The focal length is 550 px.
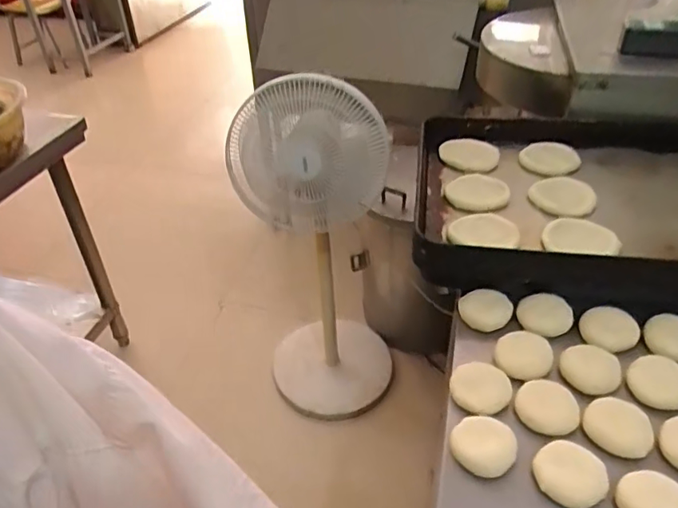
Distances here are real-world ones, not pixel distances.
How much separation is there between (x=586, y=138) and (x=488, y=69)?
0.29m

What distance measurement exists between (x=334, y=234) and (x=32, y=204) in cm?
84.8

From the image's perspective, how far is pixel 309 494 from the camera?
1.52m

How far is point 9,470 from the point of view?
0.19m

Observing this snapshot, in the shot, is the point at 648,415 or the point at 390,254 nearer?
the point at 648,415

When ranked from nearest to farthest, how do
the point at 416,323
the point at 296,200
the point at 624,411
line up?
the point at 624,411, the point at 296,200, the point at 416,323

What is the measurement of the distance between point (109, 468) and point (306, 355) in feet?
4.82

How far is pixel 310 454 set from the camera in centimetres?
156.9

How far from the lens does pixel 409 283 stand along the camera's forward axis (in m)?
1.61

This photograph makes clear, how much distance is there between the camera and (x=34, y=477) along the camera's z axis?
0.20 metres

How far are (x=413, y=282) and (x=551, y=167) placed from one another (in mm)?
707

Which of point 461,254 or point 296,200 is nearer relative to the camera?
point 461,254

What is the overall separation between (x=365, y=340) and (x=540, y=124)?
847 mm

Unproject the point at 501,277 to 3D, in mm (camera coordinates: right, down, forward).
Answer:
(225, 32, 769)

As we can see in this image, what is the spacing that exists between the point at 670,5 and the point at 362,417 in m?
1.27

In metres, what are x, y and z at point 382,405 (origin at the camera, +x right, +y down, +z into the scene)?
(0.128, 0.442, 1.612)

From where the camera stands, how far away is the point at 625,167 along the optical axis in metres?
1.02

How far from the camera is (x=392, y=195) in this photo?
1392 millimetres

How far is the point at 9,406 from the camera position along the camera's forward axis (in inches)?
7.71

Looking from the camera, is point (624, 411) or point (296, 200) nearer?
point (624, 411)

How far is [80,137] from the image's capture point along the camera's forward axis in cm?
145.2

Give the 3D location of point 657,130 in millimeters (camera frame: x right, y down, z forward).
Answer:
(582, -227, 1020)

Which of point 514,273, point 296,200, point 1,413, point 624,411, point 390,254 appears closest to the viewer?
point 1,413
